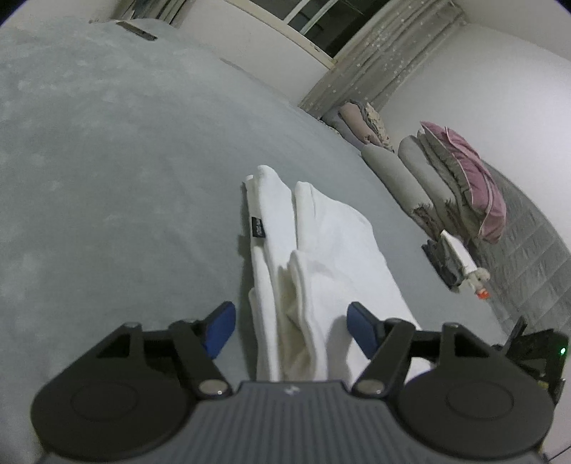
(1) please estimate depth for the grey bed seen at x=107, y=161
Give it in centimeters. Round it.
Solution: Somewhere near 16 centimeters.
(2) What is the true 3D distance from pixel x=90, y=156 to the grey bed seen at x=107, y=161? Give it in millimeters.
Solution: Straight line: 16 millimeters.
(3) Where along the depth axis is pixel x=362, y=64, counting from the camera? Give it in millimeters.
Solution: 2008 millimeters.
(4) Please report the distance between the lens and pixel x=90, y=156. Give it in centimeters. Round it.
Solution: That's 15 centimeters.
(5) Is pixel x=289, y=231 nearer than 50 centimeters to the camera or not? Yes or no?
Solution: yes
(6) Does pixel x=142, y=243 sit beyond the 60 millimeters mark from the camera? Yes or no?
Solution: yes
